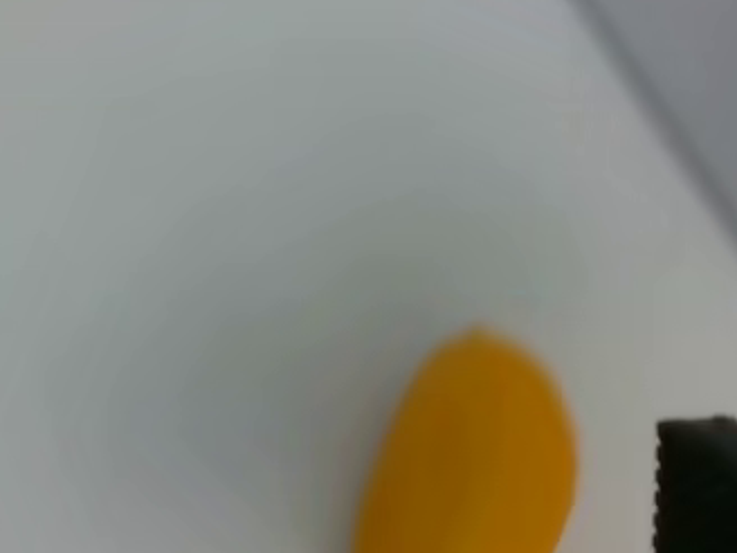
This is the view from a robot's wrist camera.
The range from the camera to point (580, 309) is 54.3 centimeters.
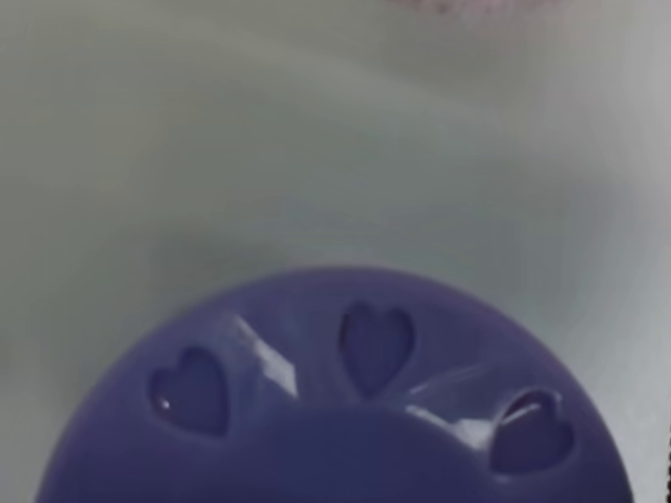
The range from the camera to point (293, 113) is 14.5 centimeters.
